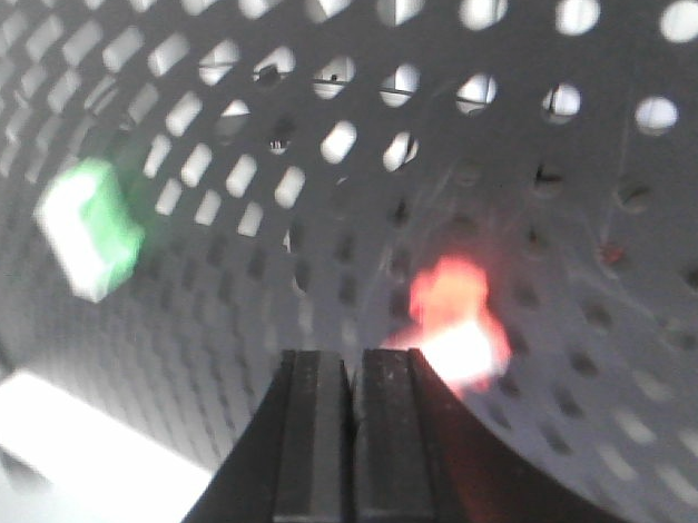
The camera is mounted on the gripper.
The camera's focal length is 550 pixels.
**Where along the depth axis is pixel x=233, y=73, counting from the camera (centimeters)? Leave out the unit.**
15.0

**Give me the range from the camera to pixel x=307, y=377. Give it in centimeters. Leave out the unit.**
9.9

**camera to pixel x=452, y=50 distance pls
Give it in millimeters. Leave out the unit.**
121

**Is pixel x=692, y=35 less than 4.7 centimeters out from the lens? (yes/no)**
No.

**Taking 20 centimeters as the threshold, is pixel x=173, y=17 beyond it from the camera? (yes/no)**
No.

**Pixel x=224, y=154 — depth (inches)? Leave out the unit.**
6.6

